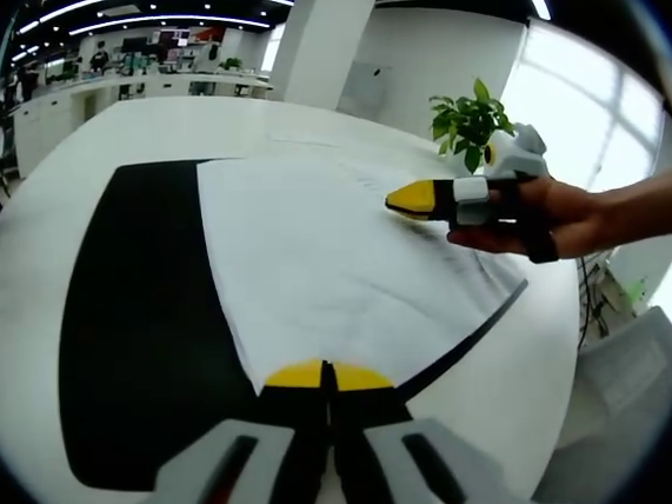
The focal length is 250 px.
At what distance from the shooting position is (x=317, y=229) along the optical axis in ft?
0.708

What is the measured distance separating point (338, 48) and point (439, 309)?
3.091 metres

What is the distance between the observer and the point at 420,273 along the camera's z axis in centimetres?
20.6

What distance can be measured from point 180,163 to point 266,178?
11.7 cm

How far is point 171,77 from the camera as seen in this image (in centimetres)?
145.5

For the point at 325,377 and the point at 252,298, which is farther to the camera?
the point at 252,298

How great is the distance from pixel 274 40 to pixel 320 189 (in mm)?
7390

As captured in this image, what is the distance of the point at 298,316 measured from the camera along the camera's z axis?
0.141 metres

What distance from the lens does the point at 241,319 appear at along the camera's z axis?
12.8 cm

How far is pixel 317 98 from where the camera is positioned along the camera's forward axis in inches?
99.90

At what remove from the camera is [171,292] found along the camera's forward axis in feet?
0.409

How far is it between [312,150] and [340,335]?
364 millimetres

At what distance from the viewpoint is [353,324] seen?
0.147m

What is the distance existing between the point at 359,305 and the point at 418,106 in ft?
9.954

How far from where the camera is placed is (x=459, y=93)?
6.659ft

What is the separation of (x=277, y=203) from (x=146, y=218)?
0.125m

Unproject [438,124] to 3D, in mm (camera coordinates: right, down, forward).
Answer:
(400, -488, 808)

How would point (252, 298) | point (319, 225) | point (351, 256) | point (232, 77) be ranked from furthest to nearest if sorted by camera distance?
point (232, 77) → point (319, 225) → point (351, 256) → point (252, 298)

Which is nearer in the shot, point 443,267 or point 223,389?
point 223,389

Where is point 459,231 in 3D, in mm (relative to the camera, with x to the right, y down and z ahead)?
(125, -20, 228)

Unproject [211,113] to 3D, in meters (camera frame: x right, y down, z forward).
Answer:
(-0.303, -0.340, 0.484)

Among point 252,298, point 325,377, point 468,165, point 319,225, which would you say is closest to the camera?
point 325,377
